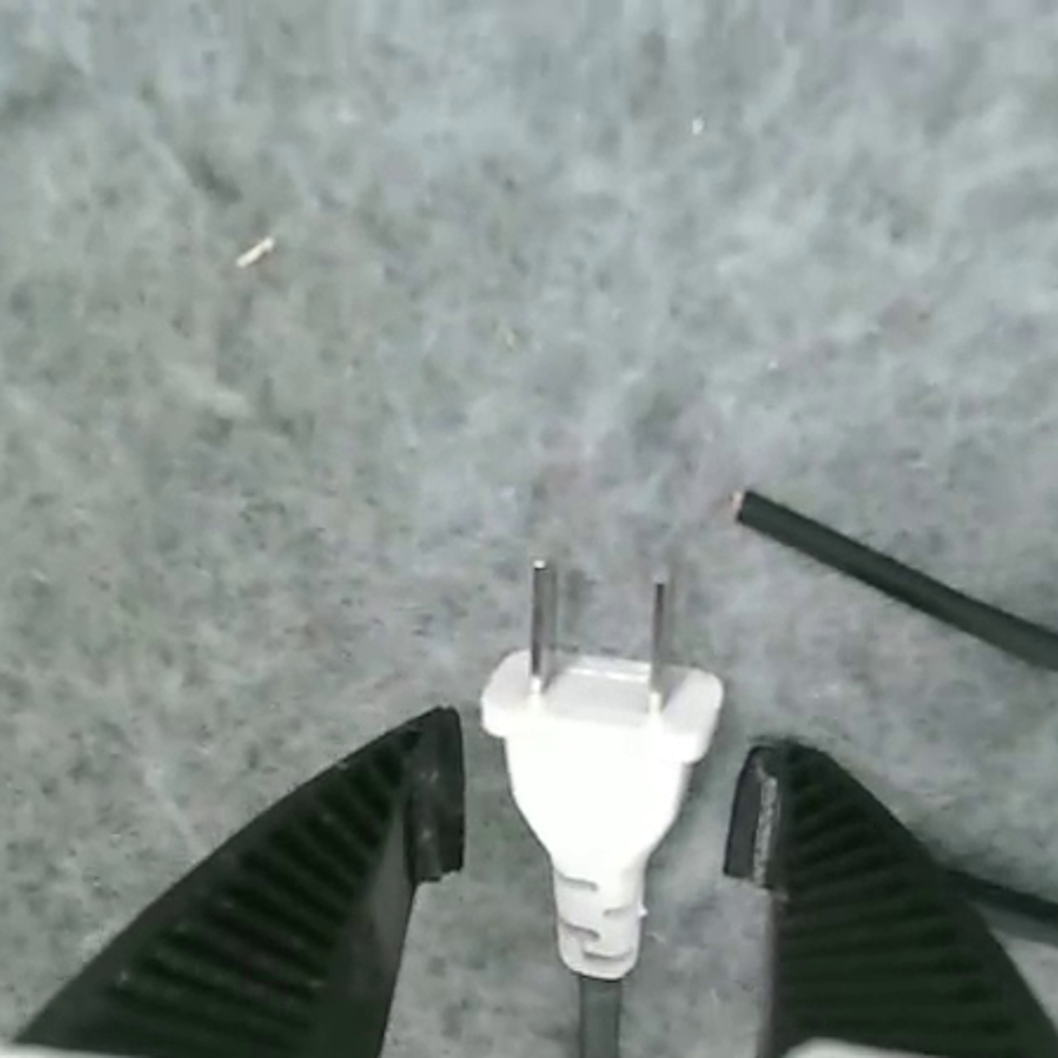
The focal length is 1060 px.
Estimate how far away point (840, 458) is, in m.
0.11
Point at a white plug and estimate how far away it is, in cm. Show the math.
Location: (606, 736)
Edge pixels: (498, 736), (681, 799)
Span in pixels = √((681 − 498)² + (799 − 736)²) = 194 px
Real span ≈ 2.1 cm
Distance from the camera = focal length × real span / span in pixels = 1060 × 2.1 / 194 = 11.5 cm
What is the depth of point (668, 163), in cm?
9.8
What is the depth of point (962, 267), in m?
0.10
